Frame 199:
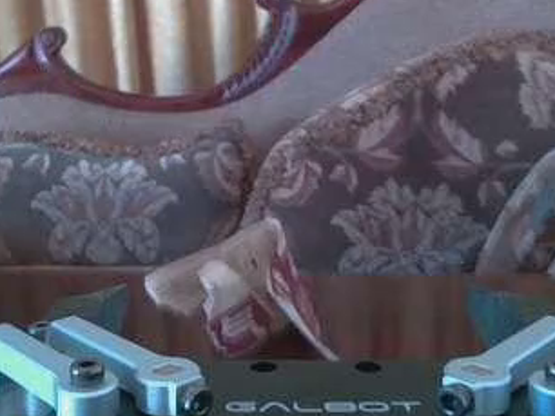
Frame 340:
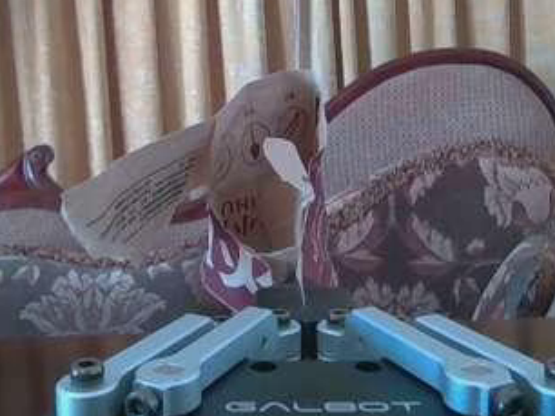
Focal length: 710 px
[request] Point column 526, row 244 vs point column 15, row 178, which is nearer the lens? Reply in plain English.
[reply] The closer one is point column 526, row 244.
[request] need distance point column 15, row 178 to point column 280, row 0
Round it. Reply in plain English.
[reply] 3 ft
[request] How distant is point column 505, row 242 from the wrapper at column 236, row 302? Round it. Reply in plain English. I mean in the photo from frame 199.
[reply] Straight line: 3 ft.
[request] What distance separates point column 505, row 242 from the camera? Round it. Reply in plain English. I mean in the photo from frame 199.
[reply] 4 ft or so.
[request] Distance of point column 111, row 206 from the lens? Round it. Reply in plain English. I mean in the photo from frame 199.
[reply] 5 ft.
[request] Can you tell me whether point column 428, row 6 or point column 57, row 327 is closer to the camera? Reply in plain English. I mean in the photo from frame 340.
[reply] The closer one is point column 57, row 327.
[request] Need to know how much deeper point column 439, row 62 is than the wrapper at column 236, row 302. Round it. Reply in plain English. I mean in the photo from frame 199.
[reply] Point column 439, row 62 sits 3 ft further back.
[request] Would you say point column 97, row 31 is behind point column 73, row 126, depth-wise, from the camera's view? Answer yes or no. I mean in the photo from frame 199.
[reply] yes
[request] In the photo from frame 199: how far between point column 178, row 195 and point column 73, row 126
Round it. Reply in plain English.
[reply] My estimate is 1 ft.
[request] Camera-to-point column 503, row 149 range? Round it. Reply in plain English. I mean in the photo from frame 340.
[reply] 5 ft from the camera.
